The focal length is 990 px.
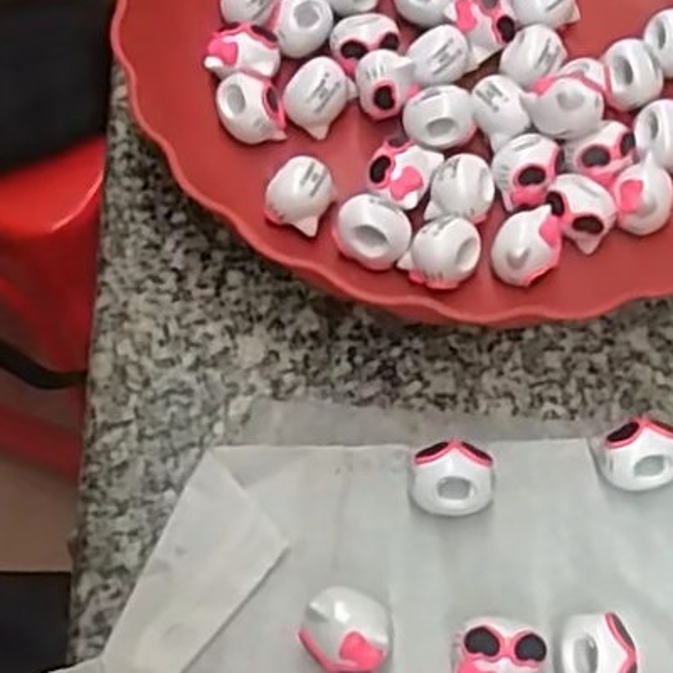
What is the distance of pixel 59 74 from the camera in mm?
662

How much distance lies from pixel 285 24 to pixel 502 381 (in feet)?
0.518

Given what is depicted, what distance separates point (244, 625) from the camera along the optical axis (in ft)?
0.945

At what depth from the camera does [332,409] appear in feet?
1.059

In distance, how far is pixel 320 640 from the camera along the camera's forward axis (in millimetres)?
274

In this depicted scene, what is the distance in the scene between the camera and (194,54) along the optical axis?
36.8 centimetres

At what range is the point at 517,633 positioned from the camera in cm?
27.0

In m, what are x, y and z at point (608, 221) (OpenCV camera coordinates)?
(0.093, -0.039, 0.334)

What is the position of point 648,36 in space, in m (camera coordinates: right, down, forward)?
(0.120, -0.115, 0.375)

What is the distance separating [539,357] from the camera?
333mm

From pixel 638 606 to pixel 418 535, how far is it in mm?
69

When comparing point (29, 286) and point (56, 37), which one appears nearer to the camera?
point (56, 37)

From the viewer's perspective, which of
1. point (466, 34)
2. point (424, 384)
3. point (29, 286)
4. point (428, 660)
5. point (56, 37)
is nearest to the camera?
point (428, 660)

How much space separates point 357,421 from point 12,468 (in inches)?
36.38

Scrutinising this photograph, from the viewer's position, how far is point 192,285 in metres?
0.344

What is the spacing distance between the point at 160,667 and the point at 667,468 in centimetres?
16.0

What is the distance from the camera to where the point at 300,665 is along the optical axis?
0.287 m

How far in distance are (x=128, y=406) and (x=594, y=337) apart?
0.158m

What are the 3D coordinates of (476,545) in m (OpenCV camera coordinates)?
(0.043, 0.064, 0.301)

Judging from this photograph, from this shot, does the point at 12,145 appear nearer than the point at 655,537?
No

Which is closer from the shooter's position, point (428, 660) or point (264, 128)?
point (428, 660)

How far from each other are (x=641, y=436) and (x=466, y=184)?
10.4 cm

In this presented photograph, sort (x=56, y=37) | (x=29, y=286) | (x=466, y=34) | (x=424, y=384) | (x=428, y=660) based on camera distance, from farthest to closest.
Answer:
(x=29, y=286)
(x=56, y=37)
(x=466, y=34)
(x=424, y=384)
(x=428, y=660)
